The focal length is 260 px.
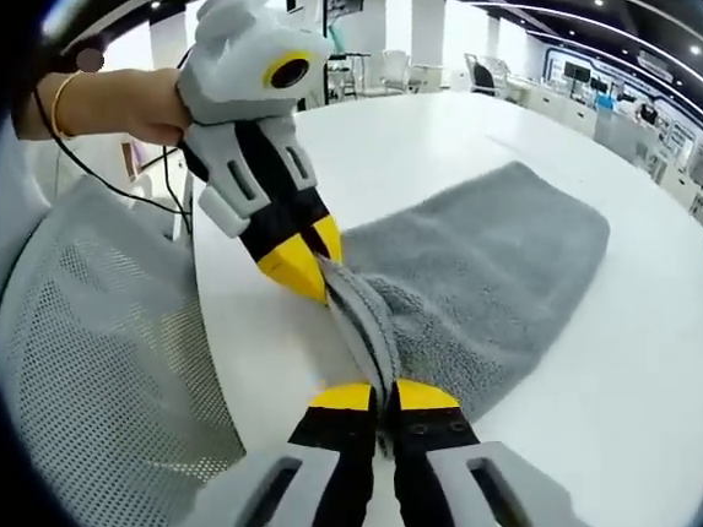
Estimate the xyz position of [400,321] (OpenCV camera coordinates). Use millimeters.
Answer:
(31, 37, 162)

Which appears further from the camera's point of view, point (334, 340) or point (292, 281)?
point (334, 340)

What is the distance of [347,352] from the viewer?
170mm

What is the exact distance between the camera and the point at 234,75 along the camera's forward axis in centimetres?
9.0

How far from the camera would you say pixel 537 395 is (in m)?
0.126

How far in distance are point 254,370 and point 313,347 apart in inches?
1.85

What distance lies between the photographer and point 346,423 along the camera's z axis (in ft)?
0.244

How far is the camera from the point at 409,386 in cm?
10.1

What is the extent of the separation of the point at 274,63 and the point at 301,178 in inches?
3.34

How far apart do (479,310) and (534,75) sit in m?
7.484

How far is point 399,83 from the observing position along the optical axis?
262.2 centimetres

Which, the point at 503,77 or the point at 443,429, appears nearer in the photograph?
the point at 443,429

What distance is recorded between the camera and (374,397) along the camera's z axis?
100 mm

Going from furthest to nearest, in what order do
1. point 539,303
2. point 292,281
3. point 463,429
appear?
point 539,303, point 292,281, point 463,429

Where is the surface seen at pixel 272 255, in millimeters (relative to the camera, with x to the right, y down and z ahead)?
(-43, -4, 140)

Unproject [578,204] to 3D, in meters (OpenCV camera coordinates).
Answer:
(0.305, -0.084, 0.246)

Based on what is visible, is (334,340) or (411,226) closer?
(334,340)

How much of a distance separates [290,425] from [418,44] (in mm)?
4768

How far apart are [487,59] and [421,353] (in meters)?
3.113

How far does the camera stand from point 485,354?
144mm

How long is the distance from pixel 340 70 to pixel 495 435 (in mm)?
2620

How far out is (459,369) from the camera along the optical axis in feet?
0.459

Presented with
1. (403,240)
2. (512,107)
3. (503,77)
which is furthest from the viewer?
(503,77)
